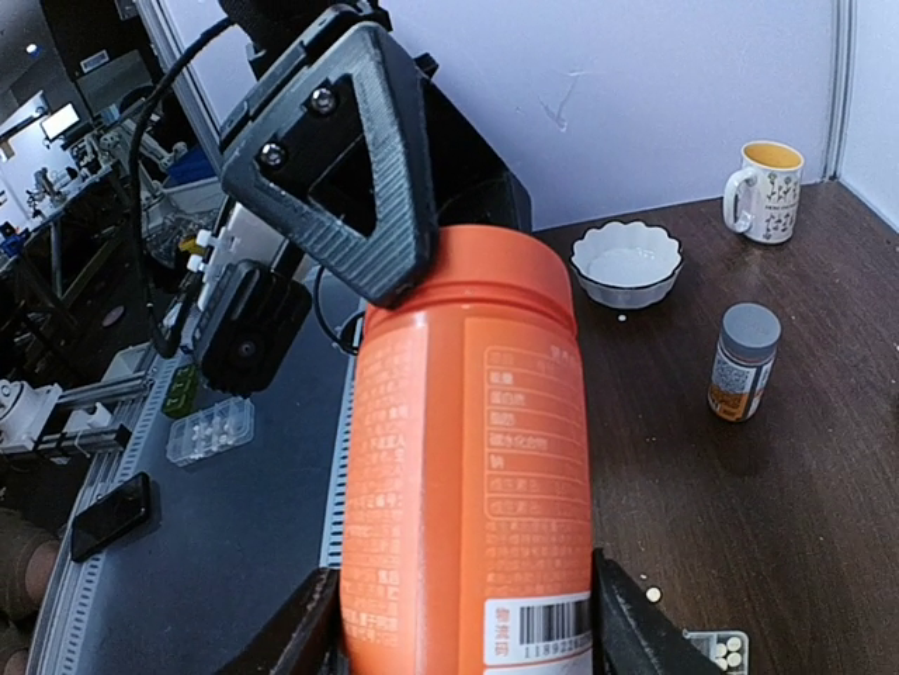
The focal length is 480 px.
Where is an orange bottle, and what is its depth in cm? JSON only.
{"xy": [469, 533], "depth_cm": 7.1}
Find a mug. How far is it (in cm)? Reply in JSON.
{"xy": [763, 190], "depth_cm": 49.9}
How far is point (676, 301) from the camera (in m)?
0.527
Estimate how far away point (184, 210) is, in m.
0.874
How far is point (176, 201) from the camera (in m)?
0.856
